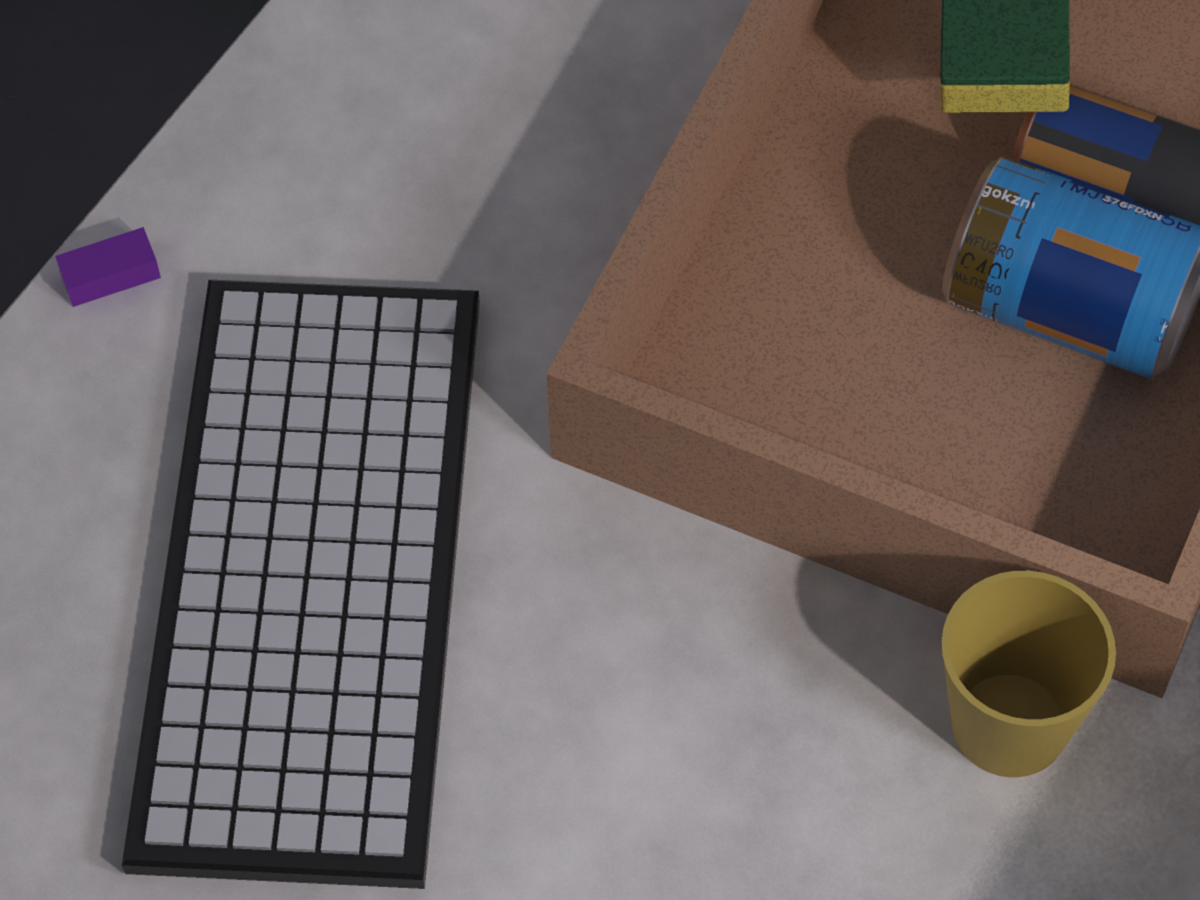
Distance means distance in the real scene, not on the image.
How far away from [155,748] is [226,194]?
305 millimetres

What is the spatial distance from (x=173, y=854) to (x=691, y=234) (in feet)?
1.275

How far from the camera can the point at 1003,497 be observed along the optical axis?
4.539ft

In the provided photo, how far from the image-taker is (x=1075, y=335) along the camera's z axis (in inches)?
54.39

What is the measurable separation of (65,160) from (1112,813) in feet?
4.875

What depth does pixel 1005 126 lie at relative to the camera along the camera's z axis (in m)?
1.489

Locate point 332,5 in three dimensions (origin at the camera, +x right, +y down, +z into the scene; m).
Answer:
(-0.137, -0.227, 1.537)

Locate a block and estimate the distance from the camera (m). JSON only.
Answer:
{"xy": [108, 266], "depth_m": 1.440}

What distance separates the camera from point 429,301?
4.677 feet

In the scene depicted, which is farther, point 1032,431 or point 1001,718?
point 1032,431

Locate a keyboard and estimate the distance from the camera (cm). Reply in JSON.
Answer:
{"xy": [308, 588], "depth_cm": 134.9}

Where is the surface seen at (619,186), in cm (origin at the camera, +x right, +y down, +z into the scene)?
(1.0, -13.0, 147.8)

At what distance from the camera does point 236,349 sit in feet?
4.638

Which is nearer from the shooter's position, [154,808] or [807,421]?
[154,808]

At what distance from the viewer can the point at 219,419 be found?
1394 millimetres

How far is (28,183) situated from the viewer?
2.553 metres

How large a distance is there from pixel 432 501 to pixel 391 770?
0.134 m

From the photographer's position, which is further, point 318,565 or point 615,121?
point 615,121

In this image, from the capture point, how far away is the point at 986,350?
1424 mm
